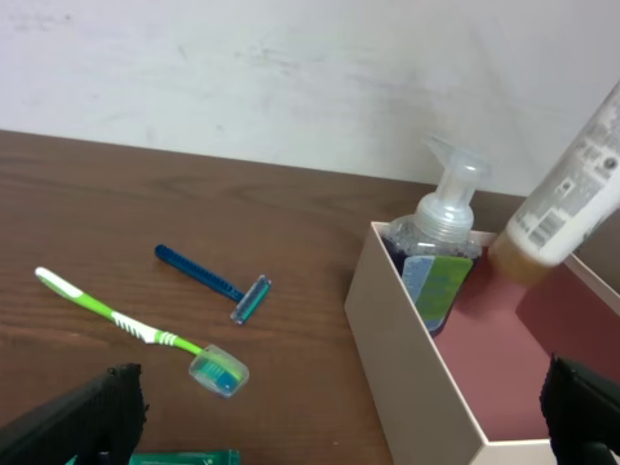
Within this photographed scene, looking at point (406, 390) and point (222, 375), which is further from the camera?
point (222, 375)

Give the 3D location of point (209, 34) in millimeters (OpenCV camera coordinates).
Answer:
(-121, -241, 516)

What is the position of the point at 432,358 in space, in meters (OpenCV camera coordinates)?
(0.070, 0.072, 0.236)

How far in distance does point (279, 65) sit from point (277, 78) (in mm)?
17

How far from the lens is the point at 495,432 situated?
0.980ft

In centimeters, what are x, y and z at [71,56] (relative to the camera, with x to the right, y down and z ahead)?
(-28.1, -20.8, 51.0)

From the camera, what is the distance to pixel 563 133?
66.6 cm

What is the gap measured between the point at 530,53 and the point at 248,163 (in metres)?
0.436

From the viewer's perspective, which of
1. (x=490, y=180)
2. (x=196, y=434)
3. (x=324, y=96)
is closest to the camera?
(x=196, y=434)

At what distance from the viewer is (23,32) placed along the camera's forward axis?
1.612 ft

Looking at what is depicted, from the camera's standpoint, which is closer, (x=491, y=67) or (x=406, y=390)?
(x=406, y=390)

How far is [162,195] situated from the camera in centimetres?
49.1

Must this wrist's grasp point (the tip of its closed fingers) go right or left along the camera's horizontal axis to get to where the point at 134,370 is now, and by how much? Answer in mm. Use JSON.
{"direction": "left", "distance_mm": 44}

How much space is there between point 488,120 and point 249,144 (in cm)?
36.7

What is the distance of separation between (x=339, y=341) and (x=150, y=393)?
14.7 centimetres

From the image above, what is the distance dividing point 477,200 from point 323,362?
18.01 inches

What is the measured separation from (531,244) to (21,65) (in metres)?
0.580

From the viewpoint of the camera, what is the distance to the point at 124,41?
1.669ft

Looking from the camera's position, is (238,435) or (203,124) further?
(203,124)

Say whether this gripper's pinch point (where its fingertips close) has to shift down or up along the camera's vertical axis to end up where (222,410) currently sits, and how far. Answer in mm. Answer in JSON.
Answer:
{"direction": "down", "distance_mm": 82}

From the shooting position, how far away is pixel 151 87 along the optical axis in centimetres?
54.2

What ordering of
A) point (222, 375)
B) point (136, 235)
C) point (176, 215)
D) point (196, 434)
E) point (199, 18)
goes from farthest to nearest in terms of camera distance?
point (199, 18) > point (176, 215) > point (136, 235) > point (222, 375) > point (196, 434)

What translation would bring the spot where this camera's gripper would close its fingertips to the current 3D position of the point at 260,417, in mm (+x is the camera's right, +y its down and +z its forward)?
(-37, 88, 183)

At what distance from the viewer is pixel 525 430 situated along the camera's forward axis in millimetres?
304

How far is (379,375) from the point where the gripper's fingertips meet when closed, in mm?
228

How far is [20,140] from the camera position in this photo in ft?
1.756

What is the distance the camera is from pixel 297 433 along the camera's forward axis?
0.273 meters
